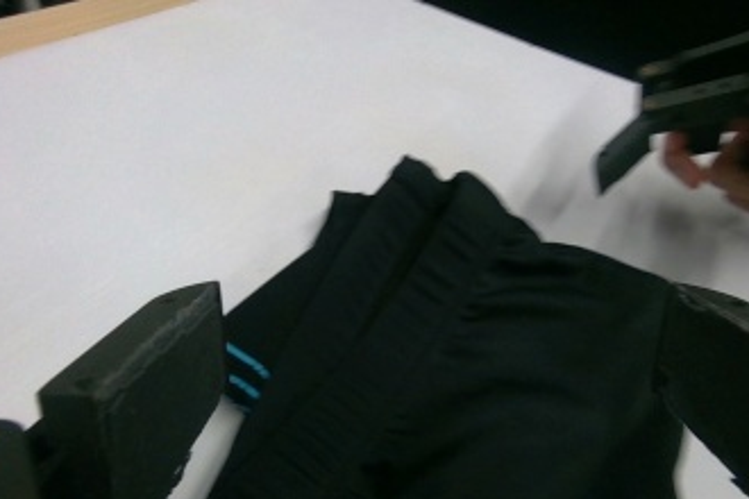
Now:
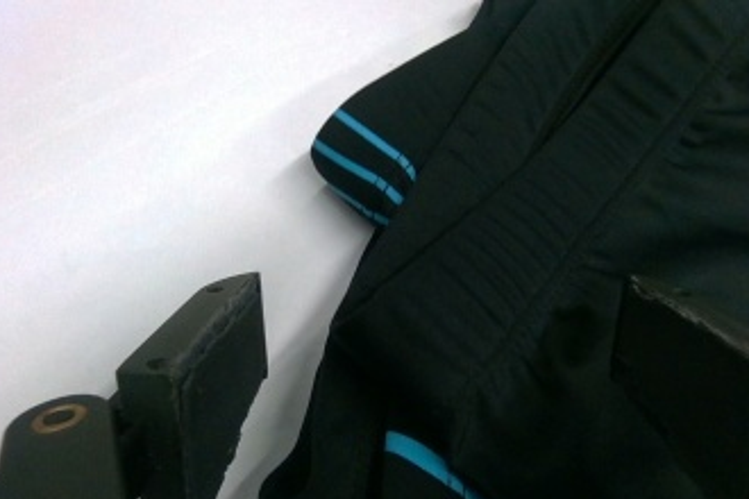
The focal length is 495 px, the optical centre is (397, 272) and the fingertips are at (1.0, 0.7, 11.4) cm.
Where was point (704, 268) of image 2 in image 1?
[480, 412]
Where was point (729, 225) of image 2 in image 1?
[498, 376]
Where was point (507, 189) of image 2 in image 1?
[333, 378]
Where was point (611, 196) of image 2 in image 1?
[410, 368]
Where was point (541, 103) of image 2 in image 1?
[360, 304]
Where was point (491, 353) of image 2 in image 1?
out of view
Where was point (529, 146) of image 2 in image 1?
[352, 339]
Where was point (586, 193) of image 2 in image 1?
[392, 369]
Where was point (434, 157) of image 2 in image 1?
[281, 359]
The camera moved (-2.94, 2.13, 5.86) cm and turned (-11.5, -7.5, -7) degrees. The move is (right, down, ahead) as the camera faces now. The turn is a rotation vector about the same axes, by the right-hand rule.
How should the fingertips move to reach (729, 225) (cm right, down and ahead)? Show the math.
In image 1: (498, 376)
Lens distortion: small
With the camera's turn undone = (498, 376) rotated by (11.5, 7.5, 7) degrees = (557, 293)
Parallax in x = 557 - 729 = -172 px
Pixels from centre = 557 - 397 = 160 px
Depth = (focal length · move right - pixels from centre · move ahead) / parallax = (495 · (-2.94) - 160 · 5.86) / (-172) = (-1455.3 - 937.6) / (-172) = -2392.9 / (-172) = 13.9 cm
Right of the camera = (x - centre x) · depth / focal length = (729 - 397) · 13.9 / 495 = 9.3 cm
Down from the camera = (y - centre y) · depth / focal length = (225 - 272) · 13.9 / 495 = -1.3 cm
From the fingertips = (right, down, depth) - fingertips = (9.3, -1.3, 13.9) - (1.0, 0.7, 11.4) = (8.3, -2.0, 2.5) cm
Would closing now pinch that exact spot? no
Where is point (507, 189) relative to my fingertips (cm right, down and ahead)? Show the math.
In image 1: (333, 378)
Lens distortion: small
With the camera's turn undone = (333, 378) rotated by (11.5, 7.5, 7) degrees = (393, 272)
Parallax in x = 393 - 507 = -114 px
Pixels from centre = 393 - 397 = -4 px
Depth = (focal length · move right - pixels from centre · move ahead) / parallax = (495 · (-2.94) - (-4) · 5.86) / (-114) = (-1455.3 - (-23.44)) / (-114) = -1431.86 / (-114) = 12.6 cm
Right of the camera = (x - centre x) · depth / focal length = (507 - 397) · 12.6 / 495 = 2.8 cm
Down from the camera = (y - centre y) · depth / focal length = (189 - 272) · 12.6 / 495 = -2.1 cm
From the fingertips = (right, down, depth) - fingertips = (2.8, -2.1, 12.6) - (1.0, 0.7, 11.4) = (1.8, -2.8, 1.2) cm
Would closing now pinch that exact spot? no
